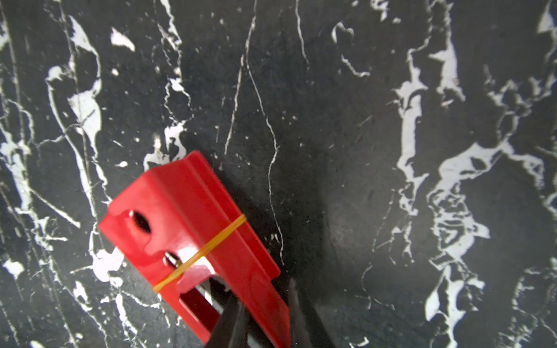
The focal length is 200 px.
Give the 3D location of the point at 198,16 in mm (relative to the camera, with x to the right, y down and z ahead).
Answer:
(-30, -61, 80)

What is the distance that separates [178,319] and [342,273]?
0.309 feet

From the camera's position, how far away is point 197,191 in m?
0.079

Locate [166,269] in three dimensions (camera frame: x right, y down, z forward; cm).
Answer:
(-4.2, 3.5, 7.7)

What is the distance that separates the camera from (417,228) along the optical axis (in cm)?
9.2

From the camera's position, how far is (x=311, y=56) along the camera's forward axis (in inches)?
3.18

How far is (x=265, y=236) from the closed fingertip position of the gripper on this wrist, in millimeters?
23

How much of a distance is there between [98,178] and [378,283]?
0.488 ft

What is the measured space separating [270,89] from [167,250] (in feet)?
0.240

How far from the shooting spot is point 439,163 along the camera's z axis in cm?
8.6

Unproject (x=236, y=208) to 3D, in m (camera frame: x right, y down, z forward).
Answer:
(-0.016, 0.014, 0.090)

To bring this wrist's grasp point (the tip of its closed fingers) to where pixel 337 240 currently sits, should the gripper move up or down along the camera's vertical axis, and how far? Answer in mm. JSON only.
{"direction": "up", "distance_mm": 21}

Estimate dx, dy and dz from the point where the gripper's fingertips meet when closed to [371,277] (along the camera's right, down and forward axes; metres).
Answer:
(0.050, -0.003, 0.003)

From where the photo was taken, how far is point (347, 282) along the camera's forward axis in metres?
0.100

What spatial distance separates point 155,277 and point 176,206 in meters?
0.033

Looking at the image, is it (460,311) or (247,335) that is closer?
(247,335)

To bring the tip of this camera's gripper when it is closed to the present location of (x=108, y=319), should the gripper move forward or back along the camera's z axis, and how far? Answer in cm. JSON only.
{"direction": "forward", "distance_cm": 1.8}

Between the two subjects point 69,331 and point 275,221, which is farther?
point 69,331

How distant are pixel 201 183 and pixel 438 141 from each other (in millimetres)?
103

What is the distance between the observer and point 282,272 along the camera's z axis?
10.0 centimetres

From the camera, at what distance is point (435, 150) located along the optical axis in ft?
0.278

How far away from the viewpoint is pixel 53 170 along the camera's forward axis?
98mm

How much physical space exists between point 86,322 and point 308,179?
0.496 feet

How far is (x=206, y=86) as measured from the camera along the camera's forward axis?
0.280 feet
